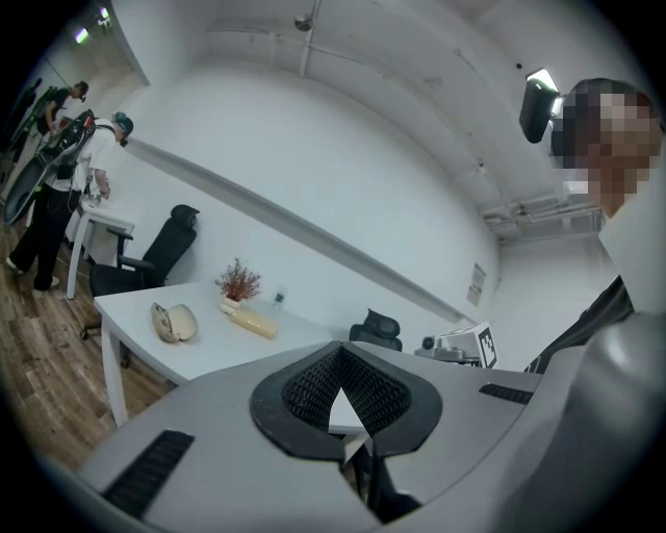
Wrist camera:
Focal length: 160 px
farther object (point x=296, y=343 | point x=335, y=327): point x=335, y=327
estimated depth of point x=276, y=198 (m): 1.10
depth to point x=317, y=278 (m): 1.33
